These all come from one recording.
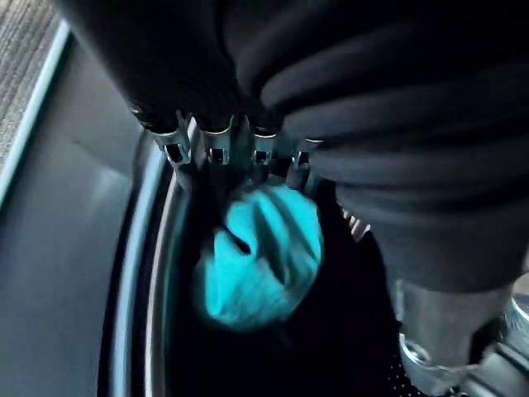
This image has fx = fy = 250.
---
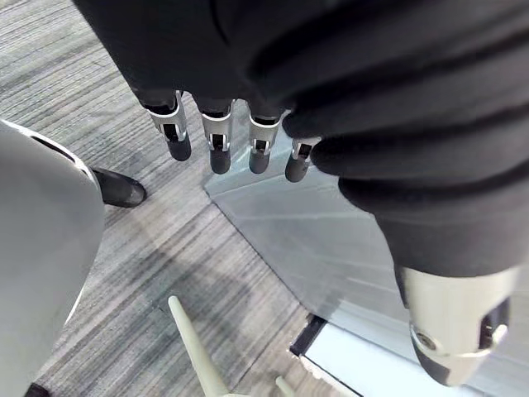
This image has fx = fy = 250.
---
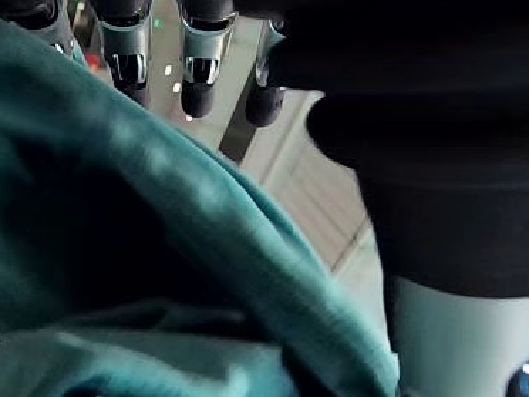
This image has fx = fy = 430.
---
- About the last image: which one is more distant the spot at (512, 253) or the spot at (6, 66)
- The spot at (6, 66)
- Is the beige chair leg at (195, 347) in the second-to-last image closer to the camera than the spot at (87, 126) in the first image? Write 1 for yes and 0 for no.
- 0
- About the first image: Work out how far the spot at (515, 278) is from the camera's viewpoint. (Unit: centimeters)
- 6.6 cm
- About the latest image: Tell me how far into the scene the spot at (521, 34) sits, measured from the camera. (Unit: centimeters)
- 5.0 cm
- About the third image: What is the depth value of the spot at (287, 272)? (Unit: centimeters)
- 11.2 cm
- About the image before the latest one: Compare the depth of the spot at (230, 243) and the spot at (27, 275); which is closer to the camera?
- The spot at (27, 275)
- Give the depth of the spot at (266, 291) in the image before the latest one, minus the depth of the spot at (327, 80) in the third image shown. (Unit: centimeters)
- 64.7 cm
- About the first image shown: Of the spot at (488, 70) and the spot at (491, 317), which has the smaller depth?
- The spot at (488, 70)
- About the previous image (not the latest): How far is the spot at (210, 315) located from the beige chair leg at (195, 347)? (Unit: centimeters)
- 24.7 cm
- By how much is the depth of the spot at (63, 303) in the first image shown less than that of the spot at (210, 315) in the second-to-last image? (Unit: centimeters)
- 52.1 cm
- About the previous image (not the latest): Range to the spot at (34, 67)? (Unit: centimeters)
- 50.3 cm
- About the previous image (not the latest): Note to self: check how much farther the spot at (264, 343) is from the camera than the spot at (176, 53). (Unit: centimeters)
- 63.3 cm
